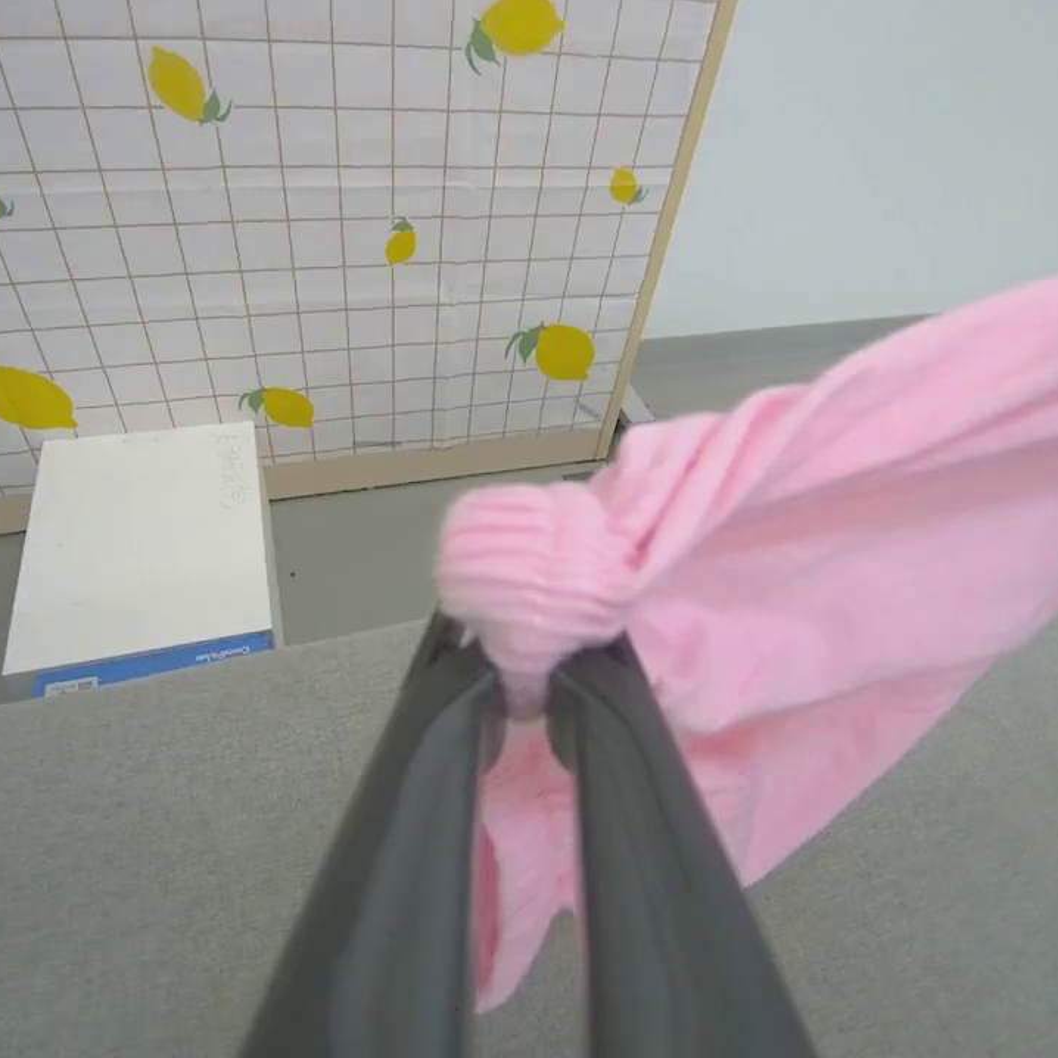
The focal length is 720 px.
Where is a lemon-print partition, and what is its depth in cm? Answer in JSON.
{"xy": [148, 220], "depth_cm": 63.6}
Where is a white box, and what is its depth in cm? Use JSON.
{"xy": [142, 550], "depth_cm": 69.7}
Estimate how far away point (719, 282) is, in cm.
111.9
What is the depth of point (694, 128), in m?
0.722
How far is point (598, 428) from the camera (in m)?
1.002
